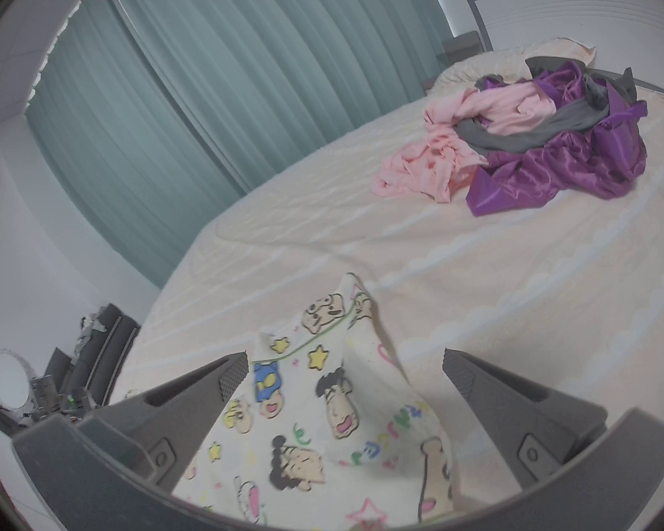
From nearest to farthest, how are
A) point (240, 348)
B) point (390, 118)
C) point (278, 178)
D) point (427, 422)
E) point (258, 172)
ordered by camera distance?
1. point (427, 422)
2. point (240, 348)
3. point (390, 118)
4. point (278, 178)
5. point (258, 172)

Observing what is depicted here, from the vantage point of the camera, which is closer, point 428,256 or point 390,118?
point 428,256

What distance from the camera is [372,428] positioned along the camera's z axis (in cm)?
10.4

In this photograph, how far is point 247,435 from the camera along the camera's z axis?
16.2 centimetres

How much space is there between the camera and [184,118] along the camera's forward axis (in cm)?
99.8

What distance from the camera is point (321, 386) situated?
16.5 cm

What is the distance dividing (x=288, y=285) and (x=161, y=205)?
1.813 metres

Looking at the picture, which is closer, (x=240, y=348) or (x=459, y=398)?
(x=459, y=398)

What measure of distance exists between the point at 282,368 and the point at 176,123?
1.650 m

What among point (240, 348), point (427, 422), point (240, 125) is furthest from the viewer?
point (240, 125)

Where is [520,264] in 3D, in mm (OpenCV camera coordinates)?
(161, 1, 138)

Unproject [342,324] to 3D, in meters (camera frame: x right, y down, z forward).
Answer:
(0.011, 0.058, 0.201)

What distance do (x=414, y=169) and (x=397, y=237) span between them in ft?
0.439

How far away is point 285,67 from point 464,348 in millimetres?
1467

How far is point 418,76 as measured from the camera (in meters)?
0.986

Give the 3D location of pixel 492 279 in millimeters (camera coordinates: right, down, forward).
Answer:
(134, 14, 147)

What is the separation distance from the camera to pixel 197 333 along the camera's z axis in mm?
342

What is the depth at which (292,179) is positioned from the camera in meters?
0.755

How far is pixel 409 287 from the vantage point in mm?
189

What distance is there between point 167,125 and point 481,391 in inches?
70.83

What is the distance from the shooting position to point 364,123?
1.146 metres

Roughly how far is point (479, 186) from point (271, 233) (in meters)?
0.406

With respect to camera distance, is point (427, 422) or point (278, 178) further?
point (278, 178)
